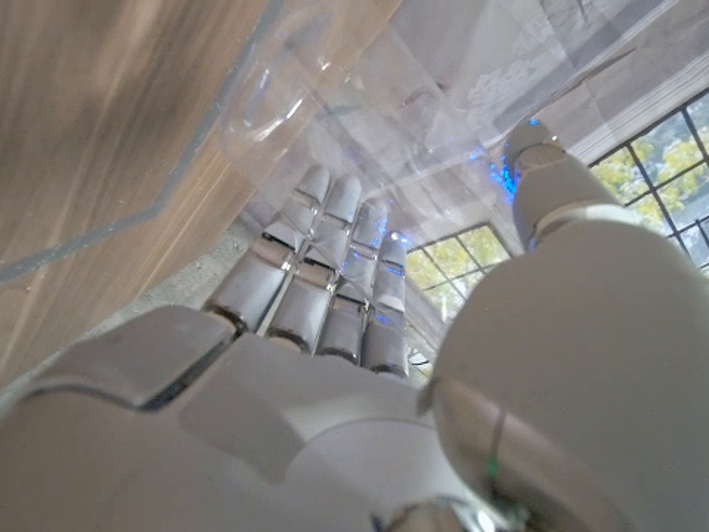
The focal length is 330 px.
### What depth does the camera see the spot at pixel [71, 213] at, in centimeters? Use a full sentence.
From the viewpoint of this photo, the spot at pixel [71, 213] is 20.7cm away.

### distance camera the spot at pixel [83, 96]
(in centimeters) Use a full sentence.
From where the picture was taken, the spot at pixel [83, 96] is about 15.1cm away.

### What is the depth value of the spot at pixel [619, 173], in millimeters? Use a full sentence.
The spot at pixel [619, 173] has a depth from the camera of 403mm.

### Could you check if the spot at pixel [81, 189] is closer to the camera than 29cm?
Yes.

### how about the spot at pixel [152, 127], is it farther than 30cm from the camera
No.

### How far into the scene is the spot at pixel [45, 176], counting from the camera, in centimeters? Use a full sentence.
Relative to the camera, the spot at pixel [45, 176] sits at a depth of 16.9cm.

